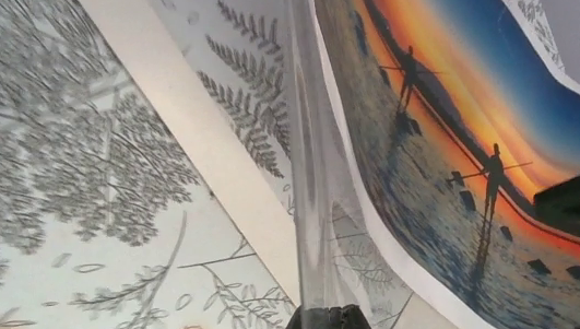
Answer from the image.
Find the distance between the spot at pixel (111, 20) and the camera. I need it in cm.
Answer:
18.8 cm.
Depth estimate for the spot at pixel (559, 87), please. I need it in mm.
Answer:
418 mm.
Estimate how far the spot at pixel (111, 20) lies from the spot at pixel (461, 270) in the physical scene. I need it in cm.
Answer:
24.5 cm.
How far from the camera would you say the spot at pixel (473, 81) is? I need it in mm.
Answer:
336 mm.
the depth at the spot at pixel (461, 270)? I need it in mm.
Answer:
298 mm.
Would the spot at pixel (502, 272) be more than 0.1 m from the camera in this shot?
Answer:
Yes.
